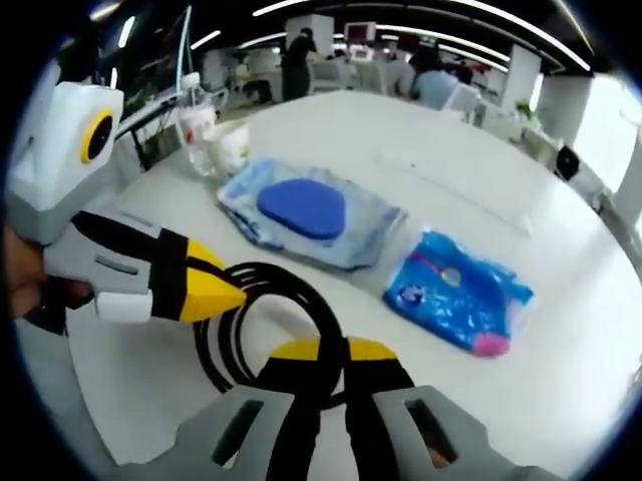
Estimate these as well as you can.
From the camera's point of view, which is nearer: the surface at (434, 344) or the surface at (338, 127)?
The surface at (434, 344)
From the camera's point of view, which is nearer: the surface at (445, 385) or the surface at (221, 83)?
The surface at (445, 385)
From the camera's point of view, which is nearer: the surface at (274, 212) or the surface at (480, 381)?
The surface at (480, 381)
